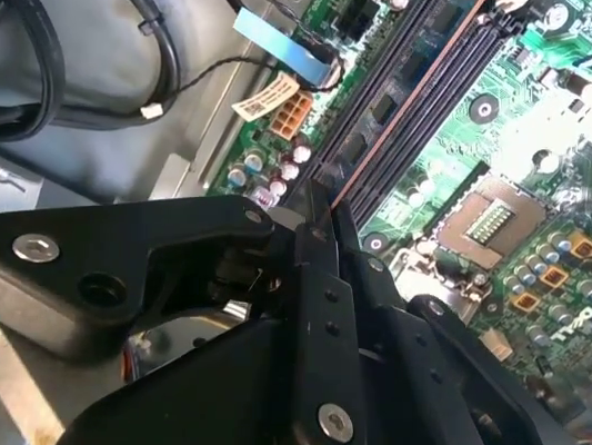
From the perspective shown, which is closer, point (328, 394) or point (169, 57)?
point (328, 394)

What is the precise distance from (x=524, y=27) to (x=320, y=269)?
116mm

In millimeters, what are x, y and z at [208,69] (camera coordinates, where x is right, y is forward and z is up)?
(-36, 183, 64)

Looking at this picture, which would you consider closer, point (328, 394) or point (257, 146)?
point (328, 394)

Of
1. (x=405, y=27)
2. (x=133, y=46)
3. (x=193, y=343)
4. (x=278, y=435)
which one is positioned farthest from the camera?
(x=193, y=343)

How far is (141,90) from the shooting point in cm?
19.2

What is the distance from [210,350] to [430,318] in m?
0.06

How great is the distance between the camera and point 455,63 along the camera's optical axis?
0.16 meters

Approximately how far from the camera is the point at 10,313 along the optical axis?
6.5 centimetres

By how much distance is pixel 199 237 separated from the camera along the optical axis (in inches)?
3.69

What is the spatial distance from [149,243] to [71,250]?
0.047ft

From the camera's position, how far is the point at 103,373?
2.68 inches

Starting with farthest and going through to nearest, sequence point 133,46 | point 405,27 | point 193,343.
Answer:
point 193,343
point 133,46
point 405,27

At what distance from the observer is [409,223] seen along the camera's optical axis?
0.662ft

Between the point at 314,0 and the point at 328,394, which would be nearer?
the point at 328,394

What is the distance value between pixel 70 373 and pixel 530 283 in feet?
0.67

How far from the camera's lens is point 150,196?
0.20m

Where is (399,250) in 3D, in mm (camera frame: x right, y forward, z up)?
(49, 206, -13)

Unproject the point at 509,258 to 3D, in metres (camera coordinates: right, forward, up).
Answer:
(0.103, 0.208, -0.017)

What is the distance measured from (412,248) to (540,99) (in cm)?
8.2

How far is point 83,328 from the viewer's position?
64 millimetres

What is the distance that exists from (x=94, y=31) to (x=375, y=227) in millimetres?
146

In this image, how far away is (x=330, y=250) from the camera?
11.6cm
